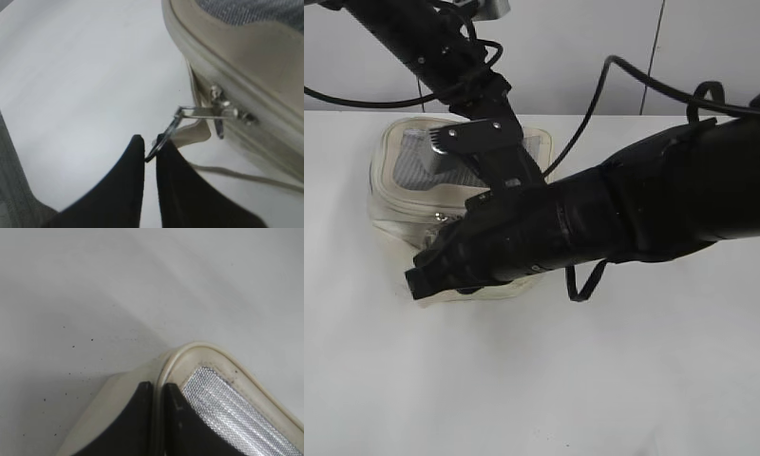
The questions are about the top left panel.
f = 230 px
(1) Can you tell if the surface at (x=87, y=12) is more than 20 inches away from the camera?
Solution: No
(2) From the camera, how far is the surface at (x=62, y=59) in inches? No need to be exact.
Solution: 12 inches
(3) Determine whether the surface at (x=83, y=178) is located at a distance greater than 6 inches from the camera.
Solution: Yes
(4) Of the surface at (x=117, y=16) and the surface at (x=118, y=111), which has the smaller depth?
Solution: The surface at (x=118, y=111)
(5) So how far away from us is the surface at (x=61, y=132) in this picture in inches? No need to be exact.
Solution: 11 inches
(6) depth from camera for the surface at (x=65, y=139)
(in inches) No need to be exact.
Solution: 11 inches
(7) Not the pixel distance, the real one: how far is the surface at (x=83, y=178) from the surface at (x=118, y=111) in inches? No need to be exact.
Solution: 3 inches
